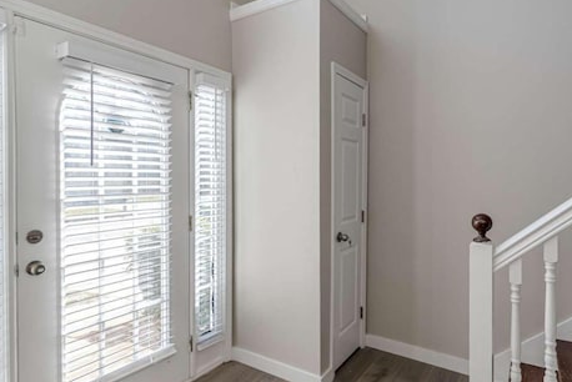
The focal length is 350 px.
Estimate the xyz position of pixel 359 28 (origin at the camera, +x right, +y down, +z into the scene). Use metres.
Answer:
(0.57, -1.25, 2.63)

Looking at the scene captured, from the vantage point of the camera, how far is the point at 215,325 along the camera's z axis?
260cm

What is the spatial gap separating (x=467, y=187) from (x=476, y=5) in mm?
1263

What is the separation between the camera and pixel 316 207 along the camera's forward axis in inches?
89.3

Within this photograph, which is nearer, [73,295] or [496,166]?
[73,295]

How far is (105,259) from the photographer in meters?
1.93

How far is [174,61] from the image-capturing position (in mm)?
2205

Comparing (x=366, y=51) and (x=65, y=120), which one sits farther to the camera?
(x=366, y=51)

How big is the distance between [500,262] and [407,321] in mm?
1441

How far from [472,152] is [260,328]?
1.94m

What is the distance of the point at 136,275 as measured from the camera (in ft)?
6.80

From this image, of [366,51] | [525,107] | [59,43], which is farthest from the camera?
[366,51]

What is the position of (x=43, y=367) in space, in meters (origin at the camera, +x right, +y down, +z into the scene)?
(-1.10, 0.81, 1.74)

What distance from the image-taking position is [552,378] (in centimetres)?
136

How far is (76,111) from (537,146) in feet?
8.74

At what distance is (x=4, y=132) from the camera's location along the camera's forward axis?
1578 millimetres

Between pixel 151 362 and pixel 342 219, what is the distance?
1468mm

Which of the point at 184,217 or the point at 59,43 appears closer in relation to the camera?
the point at 59,43

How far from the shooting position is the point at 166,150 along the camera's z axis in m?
2.19

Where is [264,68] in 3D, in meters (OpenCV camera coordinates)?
(-0.14, -0.86, 2.47)

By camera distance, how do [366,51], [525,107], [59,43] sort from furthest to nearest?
[366,51], [525,107], [59,43]

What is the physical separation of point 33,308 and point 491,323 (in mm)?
2004

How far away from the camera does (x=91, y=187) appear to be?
186 centimetres
